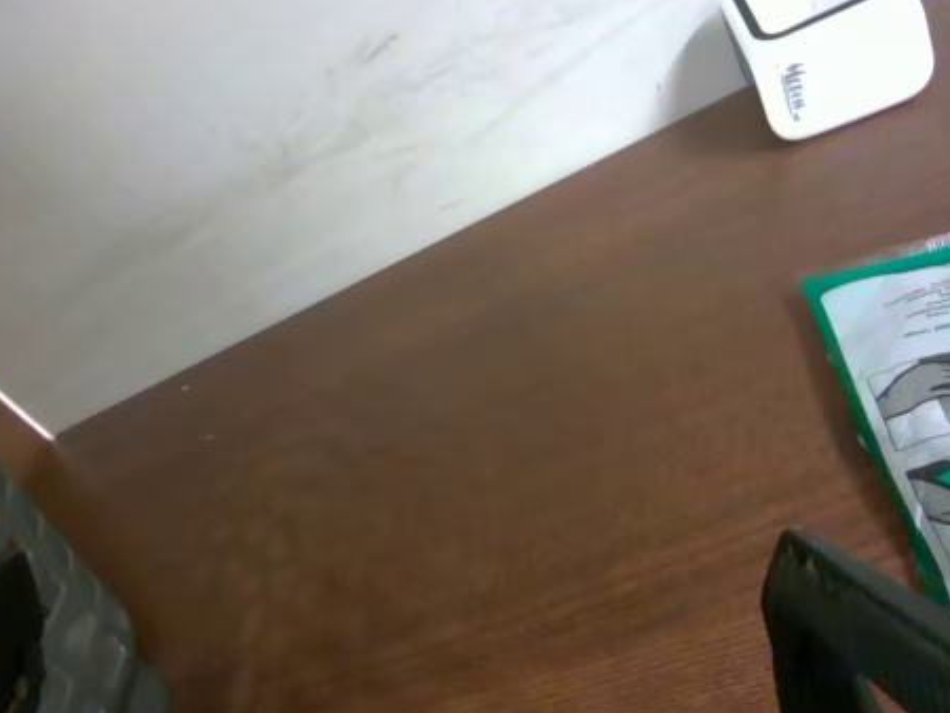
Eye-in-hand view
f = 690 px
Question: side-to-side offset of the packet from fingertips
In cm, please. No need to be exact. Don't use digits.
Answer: twenty-one centimetres right

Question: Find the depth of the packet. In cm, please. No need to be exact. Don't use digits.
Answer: twenty-six centimetres

